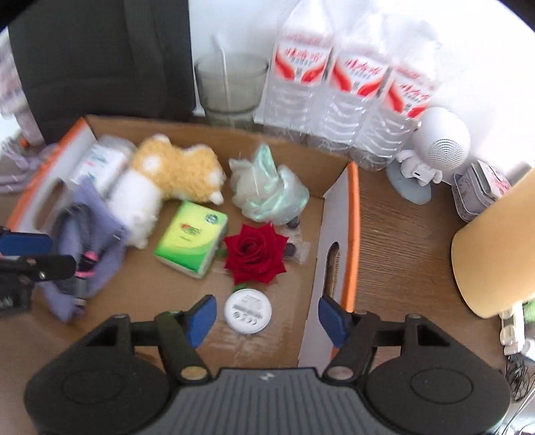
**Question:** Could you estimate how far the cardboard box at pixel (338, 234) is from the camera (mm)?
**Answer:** Around 216 millimeters.

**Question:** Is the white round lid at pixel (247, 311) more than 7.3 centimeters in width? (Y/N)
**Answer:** N.

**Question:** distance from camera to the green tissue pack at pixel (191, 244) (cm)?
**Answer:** Around 22 centimeters.

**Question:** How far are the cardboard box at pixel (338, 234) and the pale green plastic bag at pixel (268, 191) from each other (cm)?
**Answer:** Around 7 centimeters.

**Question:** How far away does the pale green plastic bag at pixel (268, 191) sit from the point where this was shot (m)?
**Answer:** Around 0.22 meters.

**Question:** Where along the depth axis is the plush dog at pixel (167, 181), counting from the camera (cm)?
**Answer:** Around 22 centimeters.

